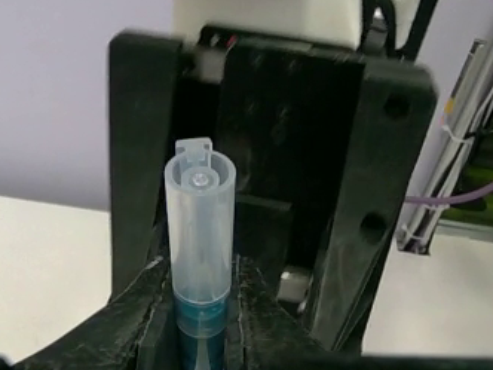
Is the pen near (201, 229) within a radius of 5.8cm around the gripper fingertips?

Yes

